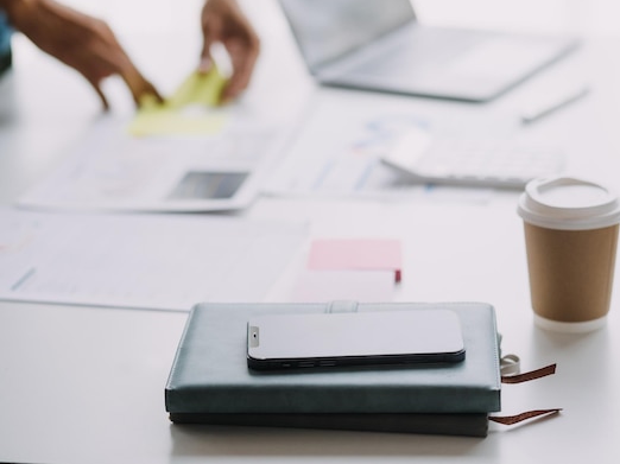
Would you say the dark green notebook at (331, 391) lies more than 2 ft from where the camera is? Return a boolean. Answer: True
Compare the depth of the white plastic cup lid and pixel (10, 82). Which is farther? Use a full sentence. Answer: Between the white plastic cup lid and pixel (10, 82), the greater distance from the camera belongs to pixel (10, 82).
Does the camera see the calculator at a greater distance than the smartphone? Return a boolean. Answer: True
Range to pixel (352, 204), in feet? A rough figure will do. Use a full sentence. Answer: The distance between the lens and pixel (352, 204) is 5 ft.
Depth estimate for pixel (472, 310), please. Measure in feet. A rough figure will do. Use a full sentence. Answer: From where the picture was taken, pixel (472, 310) is about 4 ft away.
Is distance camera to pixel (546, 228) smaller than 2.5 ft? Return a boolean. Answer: False
